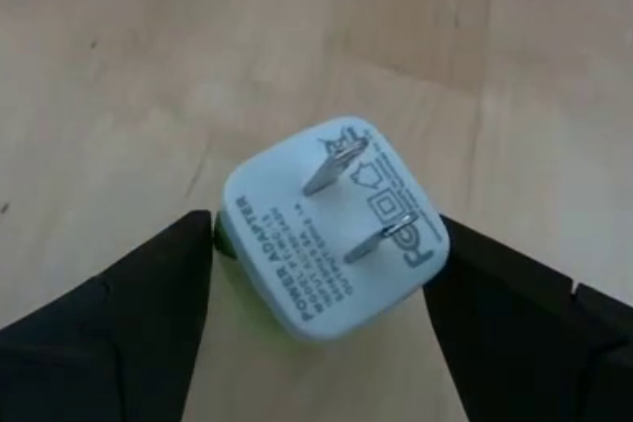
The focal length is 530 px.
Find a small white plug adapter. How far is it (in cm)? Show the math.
Pixel: (339, 239)
Edges: (280, 142), (383, 309)
Size in pixels = √((383 - 280)² + (309 - 142)²) = 196 px
True size ≈ 3.2 cm
Depth = focal length · true size / size in pixels = 530 · 3.2 / 196 = 8.7 cm
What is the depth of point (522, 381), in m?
0.066
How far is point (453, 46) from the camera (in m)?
0.152
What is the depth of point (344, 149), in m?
0.087
